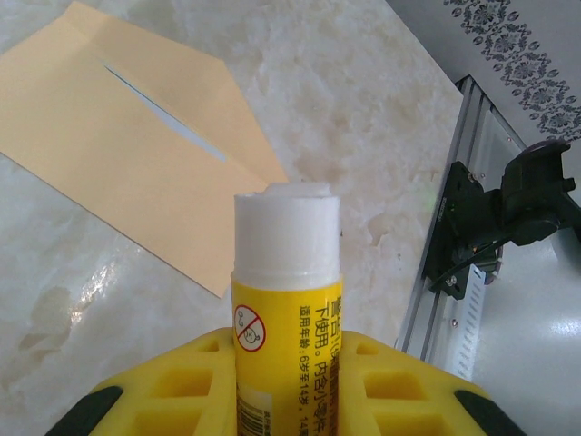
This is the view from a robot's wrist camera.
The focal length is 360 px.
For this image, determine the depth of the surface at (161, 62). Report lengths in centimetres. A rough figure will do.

30 centimetres

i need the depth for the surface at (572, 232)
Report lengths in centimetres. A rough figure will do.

70 centimetres

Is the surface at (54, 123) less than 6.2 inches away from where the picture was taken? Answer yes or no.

no

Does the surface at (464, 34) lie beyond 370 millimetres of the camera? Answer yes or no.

yes

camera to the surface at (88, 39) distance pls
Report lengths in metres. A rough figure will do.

0.27 metres

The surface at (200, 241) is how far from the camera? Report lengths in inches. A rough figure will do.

11 inches

